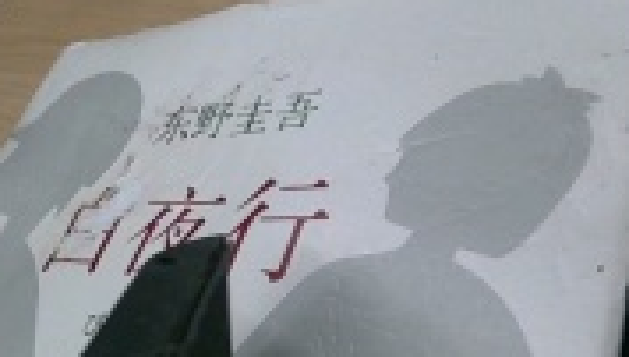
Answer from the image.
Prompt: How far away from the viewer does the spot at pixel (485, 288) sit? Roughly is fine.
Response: Roughly 0.09 meters from the viewpoint.

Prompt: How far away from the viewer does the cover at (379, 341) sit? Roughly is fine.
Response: Roughly 0.09 meters from the viewpoint.

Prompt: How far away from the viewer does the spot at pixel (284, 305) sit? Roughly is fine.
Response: Roughly 0.10 meters from the viewpoint.

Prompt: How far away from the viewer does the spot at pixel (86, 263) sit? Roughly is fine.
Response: Roughly 0.13 meters from the viewpoint.

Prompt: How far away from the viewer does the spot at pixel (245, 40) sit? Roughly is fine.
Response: Roughly 0.16 meters from the viewpoint.

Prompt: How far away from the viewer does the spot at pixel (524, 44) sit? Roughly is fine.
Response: Roughly 0.11 meters from the viewpoint.

